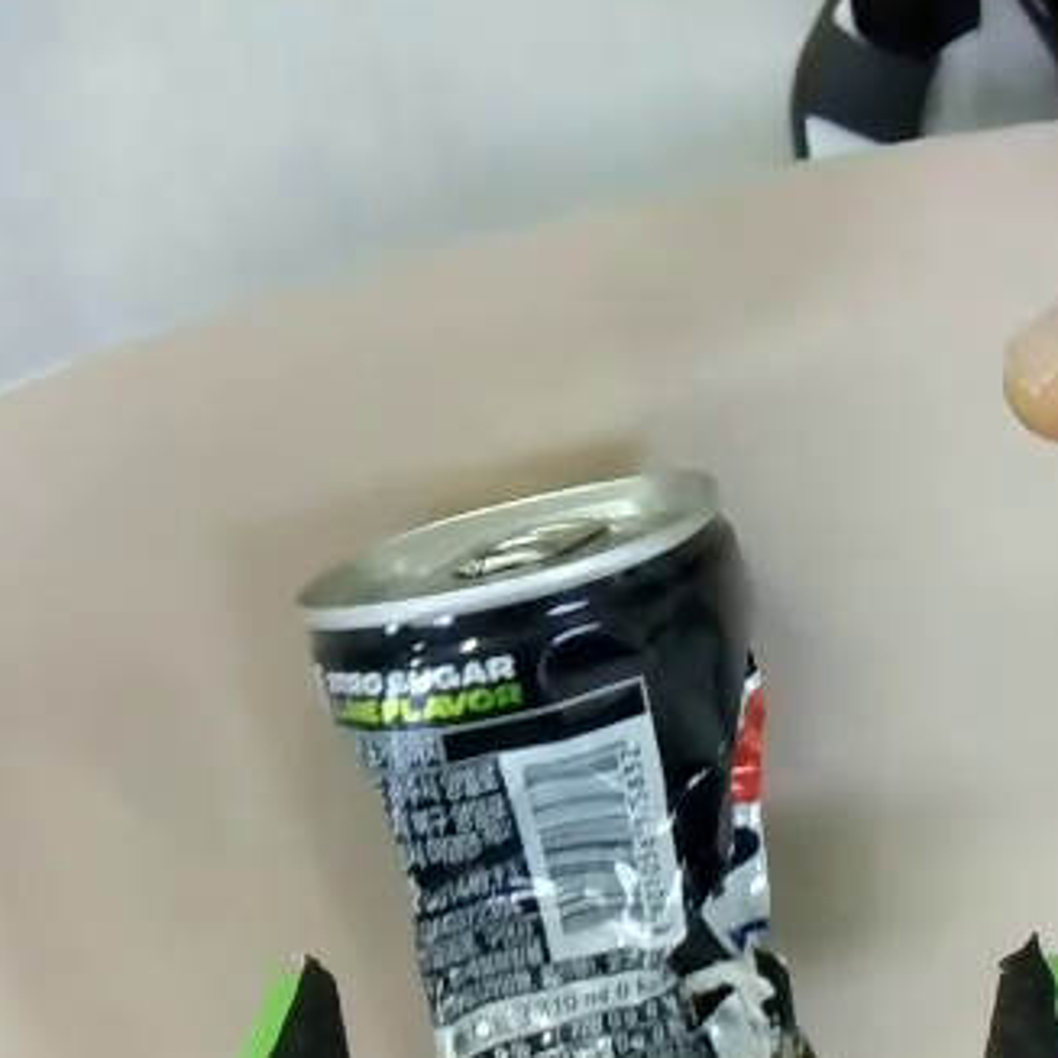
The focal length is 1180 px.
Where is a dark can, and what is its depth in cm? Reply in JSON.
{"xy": [535, 664], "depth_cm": 11.6}
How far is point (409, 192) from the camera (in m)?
0.940
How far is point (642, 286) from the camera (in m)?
0.152
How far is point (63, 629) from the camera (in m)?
0.162
